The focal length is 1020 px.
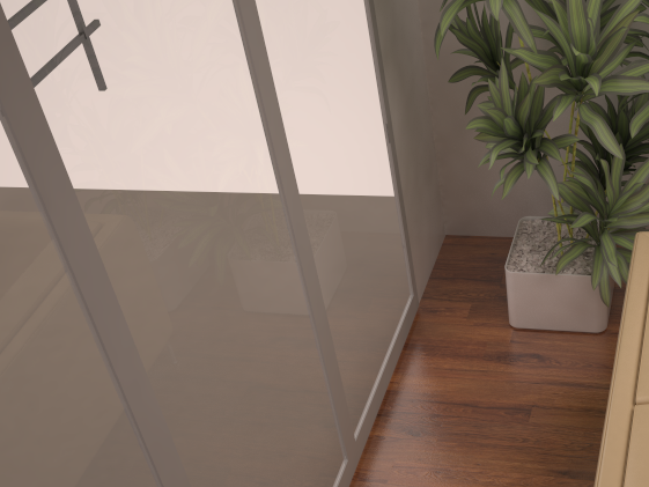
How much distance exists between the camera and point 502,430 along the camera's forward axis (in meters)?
3.93

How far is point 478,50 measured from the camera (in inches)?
156

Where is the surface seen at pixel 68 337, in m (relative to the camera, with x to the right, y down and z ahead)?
(-0.52, 0.19, 2.12)

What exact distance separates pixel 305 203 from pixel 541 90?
1061 millimetres

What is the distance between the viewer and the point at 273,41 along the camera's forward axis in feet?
10.0

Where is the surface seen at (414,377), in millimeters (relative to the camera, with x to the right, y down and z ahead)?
(382, 566, 4286)

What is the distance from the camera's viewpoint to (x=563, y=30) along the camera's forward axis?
3.45m

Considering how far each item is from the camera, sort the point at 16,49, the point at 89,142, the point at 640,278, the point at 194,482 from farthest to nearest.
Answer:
the point at 640,278 → the point at 194,482 → the point at 89,142 → the point at 16,49

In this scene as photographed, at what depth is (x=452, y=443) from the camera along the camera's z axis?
12.9 feet

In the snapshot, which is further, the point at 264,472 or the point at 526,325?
the point at 526,325

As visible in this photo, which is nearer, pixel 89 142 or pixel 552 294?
pixel 89 142

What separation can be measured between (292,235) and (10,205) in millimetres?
1366

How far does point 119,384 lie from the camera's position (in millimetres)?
2290

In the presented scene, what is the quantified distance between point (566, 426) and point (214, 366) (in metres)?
1.73

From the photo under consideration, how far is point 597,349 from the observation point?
13.9ft

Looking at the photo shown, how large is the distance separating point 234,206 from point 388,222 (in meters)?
1.43

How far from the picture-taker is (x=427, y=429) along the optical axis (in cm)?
401

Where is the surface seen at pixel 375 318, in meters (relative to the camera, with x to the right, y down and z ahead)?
(0.20, 0.30, 4.06)

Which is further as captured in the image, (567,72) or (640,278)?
(567,72)

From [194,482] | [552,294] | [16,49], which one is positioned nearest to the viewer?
[16,49]

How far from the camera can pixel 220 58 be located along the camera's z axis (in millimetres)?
2744

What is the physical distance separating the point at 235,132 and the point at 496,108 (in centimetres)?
127

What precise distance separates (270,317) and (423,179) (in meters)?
1.80
